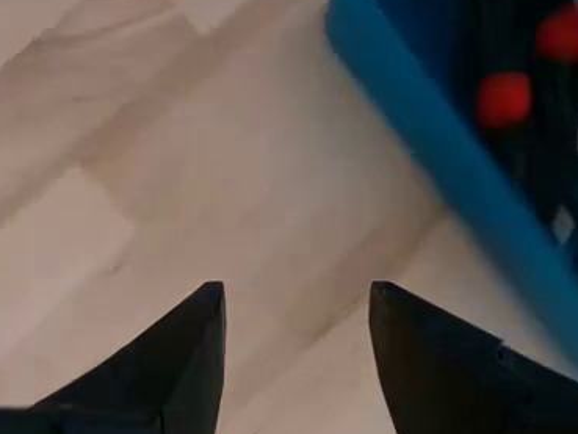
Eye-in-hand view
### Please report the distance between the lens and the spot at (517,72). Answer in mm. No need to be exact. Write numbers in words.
two hundred twenty-nine millimetres

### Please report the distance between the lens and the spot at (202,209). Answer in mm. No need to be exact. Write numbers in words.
two hundred thirty-two millimetres

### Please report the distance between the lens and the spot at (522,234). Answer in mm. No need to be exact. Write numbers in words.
two hundred seventeen millimetres

